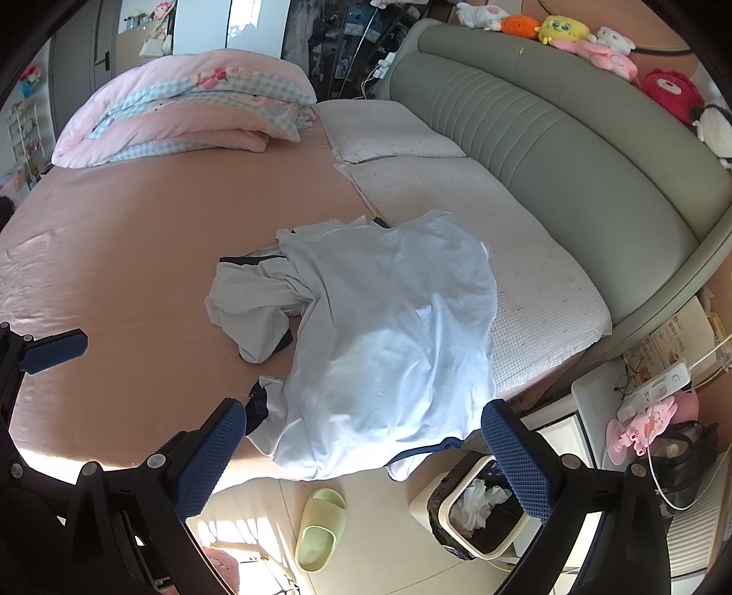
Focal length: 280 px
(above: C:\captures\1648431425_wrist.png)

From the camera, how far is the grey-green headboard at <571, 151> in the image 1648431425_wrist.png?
43.1 cm
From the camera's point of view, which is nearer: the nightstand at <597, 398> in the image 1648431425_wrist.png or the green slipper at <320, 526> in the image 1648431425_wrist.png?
the nightstand
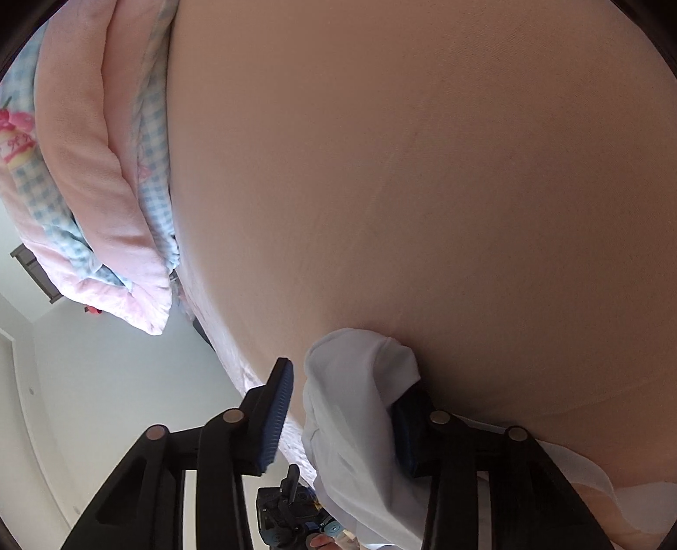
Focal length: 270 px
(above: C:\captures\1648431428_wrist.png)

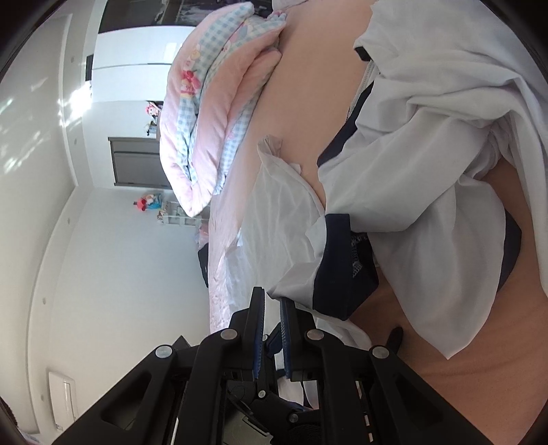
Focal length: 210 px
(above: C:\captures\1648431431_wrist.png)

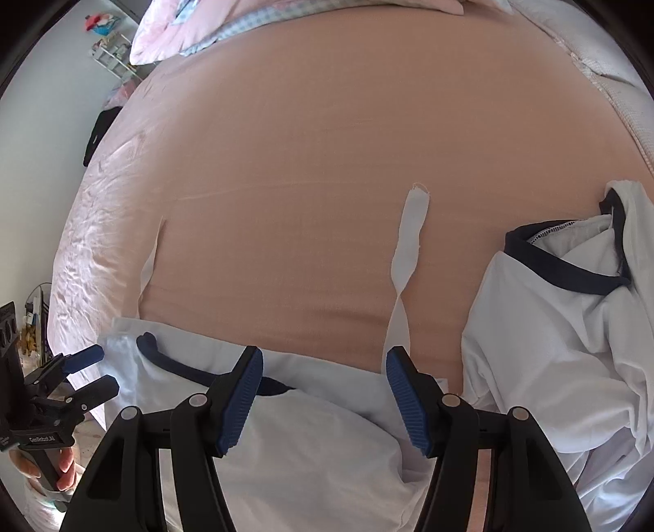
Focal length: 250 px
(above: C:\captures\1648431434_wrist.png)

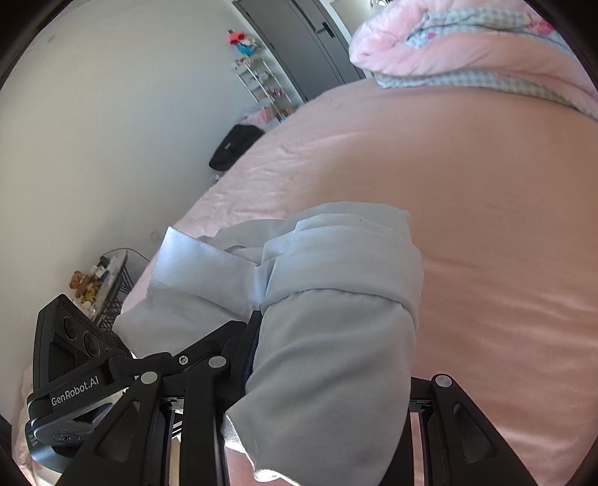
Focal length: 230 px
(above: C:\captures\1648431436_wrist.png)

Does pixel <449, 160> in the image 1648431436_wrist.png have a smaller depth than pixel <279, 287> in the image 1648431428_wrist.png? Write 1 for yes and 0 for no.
0
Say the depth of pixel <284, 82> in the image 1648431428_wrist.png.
9.5 cm
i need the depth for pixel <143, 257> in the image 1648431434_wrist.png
26.4 cm
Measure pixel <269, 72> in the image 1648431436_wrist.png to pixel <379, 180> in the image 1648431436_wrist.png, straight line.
248.7 cm
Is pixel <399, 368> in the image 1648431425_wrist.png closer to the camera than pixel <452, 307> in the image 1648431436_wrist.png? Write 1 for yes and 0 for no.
0
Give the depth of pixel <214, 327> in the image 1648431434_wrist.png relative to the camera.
20.2 cm
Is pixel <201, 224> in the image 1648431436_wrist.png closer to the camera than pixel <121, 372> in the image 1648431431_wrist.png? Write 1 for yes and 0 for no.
1
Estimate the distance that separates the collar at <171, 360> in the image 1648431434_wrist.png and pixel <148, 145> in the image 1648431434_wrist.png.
44.7 cm
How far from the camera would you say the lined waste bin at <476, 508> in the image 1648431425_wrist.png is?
51.3 cm
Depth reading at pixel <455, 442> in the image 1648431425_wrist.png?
32.4 cm
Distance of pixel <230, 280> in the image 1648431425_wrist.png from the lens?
37.1 cm
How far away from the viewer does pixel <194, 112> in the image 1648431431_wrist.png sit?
64.2 cm
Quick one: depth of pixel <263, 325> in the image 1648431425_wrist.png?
34.3 cm
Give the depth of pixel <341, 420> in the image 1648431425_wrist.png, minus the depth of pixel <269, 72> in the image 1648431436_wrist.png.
-154.3 cm
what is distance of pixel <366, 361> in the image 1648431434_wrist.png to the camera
15.8 cm
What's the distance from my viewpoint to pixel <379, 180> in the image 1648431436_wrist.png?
29.5 cm
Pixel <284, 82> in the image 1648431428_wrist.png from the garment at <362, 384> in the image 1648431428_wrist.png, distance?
12.6 cm
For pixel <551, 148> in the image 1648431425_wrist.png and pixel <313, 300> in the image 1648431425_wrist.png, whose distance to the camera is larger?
pixel <551, 148> in the image 1648431425_wrist.png
